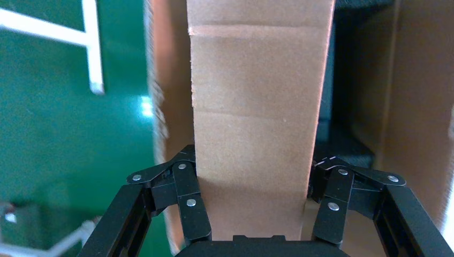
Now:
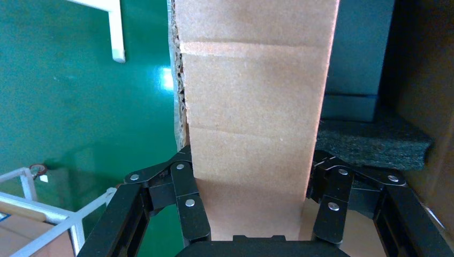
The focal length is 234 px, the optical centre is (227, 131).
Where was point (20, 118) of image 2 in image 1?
out of view
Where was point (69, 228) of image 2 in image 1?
out of view
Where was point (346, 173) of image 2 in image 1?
on the gripper
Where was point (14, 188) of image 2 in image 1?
out of view
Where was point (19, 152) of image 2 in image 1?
out of view
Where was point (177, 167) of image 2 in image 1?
on the gripper
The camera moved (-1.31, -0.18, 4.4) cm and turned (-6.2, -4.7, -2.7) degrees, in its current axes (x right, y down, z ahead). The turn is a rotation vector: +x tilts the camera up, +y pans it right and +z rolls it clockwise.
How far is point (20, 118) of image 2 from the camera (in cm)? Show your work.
Same point in image 1: out of view, so can't triangulate
Estimated depth ≈ 167.9 cm
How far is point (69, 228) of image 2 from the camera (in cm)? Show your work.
Same point in image 1: out of view, so can't triangulate
Estimated depth ≈ 102.6 cm
